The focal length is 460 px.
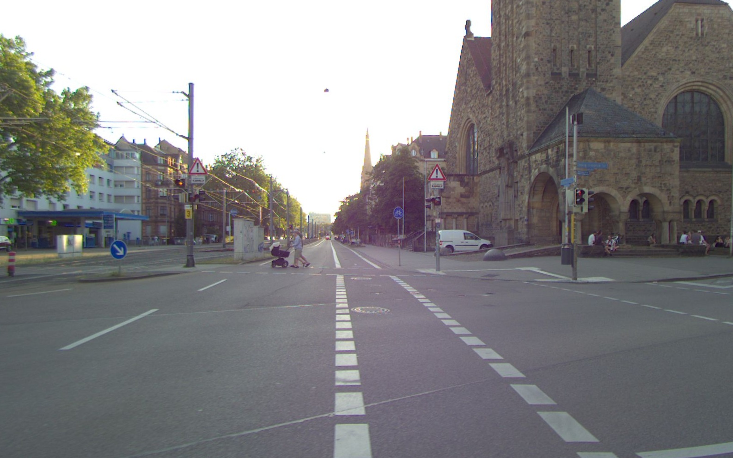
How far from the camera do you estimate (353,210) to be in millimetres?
63590

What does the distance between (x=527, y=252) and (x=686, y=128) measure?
809 inches

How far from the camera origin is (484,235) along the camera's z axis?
34697 mm

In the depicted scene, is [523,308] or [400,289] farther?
[400,289]

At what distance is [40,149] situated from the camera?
156ft

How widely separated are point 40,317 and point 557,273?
51.4 feet

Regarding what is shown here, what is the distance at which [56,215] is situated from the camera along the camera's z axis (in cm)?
7131

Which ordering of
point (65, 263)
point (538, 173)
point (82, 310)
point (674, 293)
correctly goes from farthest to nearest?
1. point (538, 173)
2. point (65, 263)
3. point (674, 293)
4. point (82, 310)

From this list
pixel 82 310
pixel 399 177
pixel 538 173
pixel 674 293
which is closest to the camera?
pixel 82 310

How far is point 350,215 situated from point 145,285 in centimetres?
5211

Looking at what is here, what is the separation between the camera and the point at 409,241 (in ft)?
153

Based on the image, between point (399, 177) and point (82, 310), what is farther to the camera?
point (399, 177)

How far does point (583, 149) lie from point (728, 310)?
20.2 meters

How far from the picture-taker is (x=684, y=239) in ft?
83.8

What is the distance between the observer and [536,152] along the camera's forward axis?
30153 millimetres

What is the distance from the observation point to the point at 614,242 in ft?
83.8

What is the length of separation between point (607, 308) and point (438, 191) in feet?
111

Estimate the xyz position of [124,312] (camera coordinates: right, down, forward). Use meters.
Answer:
(-4.26, 1.42, 8.05)

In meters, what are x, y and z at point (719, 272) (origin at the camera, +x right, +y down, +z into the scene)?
(12.93, 1.54, 16.54)

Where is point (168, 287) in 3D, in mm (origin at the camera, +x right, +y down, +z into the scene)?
(-5016, 1427, 11614)

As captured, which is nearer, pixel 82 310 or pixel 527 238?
pixel 82 310

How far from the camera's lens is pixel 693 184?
3488 cm

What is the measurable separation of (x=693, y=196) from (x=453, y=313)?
36457 millimetres
